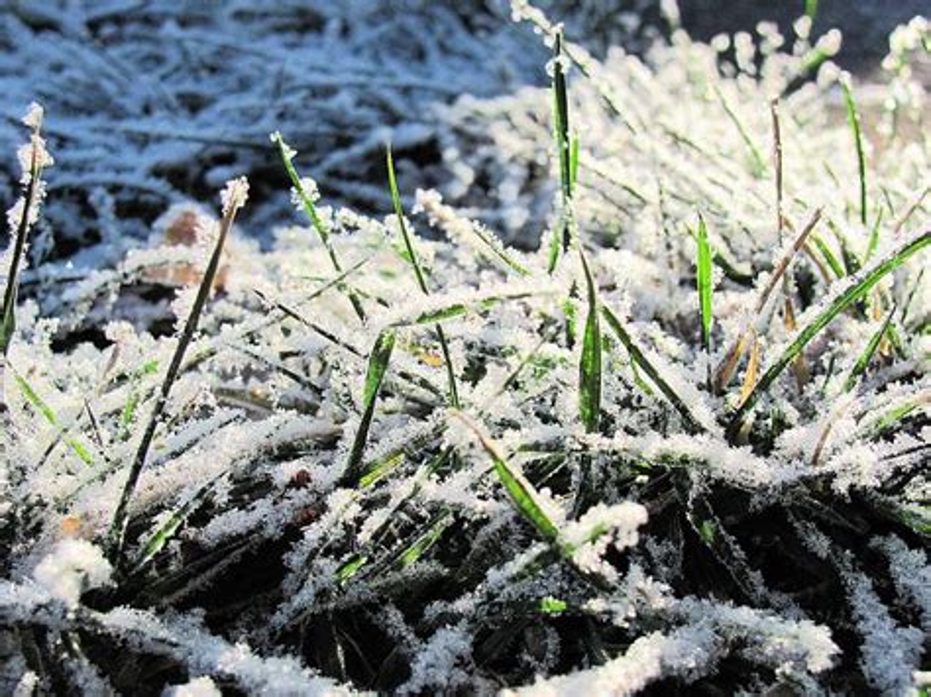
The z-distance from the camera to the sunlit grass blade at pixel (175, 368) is 231 millimetres.
